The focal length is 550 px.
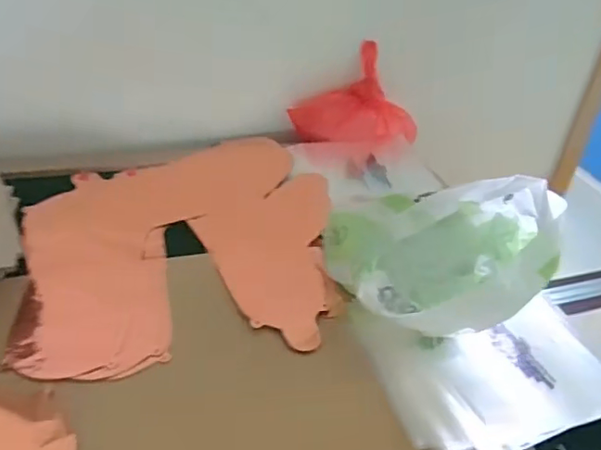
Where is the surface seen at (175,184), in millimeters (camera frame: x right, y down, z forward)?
(-195, -63, 871)

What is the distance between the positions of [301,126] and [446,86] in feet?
0.865

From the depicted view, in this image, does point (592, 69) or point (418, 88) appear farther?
point (592, 69)

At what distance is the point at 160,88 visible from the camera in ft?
3.045

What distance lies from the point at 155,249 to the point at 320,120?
1.333 ft

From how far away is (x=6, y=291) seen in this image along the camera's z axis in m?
0.659

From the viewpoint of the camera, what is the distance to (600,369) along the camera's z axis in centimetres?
61.7

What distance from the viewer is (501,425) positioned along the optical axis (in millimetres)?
556

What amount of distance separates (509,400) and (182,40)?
2.382 feet

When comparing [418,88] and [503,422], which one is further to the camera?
[418,88]

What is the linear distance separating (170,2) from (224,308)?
0.523m

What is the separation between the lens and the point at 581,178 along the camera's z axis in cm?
233.1

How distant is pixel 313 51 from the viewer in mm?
962

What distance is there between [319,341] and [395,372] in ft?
0.300

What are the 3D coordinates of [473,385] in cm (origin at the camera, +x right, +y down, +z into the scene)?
(18.7, 17.4, 59.4)

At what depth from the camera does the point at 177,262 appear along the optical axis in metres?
0.730

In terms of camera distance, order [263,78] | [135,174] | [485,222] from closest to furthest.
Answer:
1. [485,222]
2. [135,174]
3. [263,78]

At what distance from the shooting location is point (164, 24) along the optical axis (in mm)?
896

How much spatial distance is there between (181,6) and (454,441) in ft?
2.464

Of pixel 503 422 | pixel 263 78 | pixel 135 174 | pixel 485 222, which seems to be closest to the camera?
pixel 503 422

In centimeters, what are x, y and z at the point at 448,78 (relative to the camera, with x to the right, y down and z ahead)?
(24.2, -24.0, 89.2)

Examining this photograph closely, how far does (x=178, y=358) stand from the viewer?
23.88 inches
